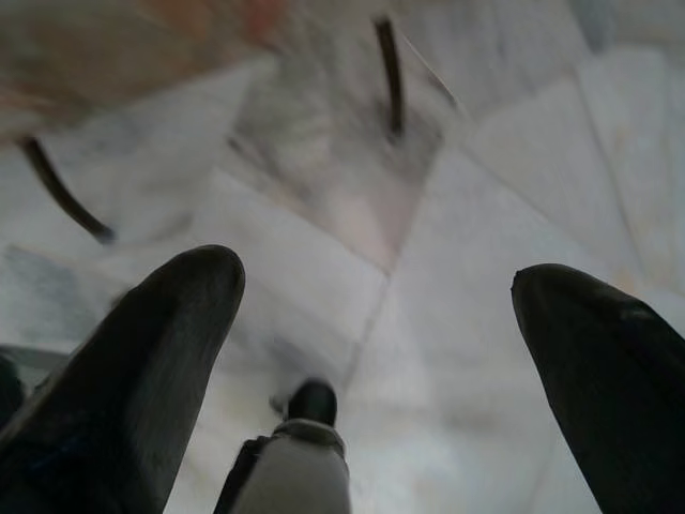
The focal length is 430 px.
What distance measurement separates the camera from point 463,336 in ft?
2.126

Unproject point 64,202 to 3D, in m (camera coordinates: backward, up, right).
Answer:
(-0.549, 0.066, -0.354)

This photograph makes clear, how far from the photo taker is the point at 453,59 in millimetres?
682

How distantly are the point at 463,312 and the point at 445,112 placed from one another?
309mm

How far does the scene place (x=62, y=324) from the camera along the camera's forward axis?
636 millimetres

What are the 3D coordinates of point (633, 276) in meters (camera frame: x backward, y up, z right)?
(-0.665, -0.034, 0.447)

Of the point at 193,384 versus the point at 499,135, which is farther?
the point at 499,135

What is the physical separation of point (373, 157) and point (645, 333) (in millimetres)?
620

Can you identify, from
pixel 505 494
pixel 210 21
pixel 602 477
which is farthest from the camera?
pixel 505 494

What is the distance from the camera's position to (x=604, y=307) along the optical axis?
75 mm

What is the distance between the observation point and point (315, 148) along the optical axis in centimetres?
66.4

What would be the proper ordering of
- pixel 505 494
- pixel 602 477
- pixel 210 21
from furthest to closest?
pixel 505 494 > pixel 210 21 > pixel 602 477

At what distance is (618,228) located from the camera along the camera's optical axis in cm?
67.1

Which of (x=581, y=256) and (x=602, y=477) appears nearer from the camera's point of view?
(x=602, y=477)

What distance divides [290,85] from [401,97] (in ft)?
0.625

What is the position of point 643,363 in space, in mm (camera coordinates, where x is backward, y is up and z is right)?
(-63, -16, 44)

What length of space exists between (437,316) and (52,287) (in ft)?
1.881

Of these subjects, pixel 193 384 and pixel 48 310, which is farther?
pixel 48 310

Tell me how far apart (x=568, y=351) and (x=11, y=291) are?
2.540 feet

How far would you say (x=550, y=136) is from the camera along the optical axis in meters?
0.679

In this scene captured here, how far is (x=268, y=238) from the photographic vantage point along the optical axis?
0.652m

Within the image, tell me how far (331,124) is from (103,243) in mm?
387

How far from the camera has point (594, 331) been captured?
0.242ft
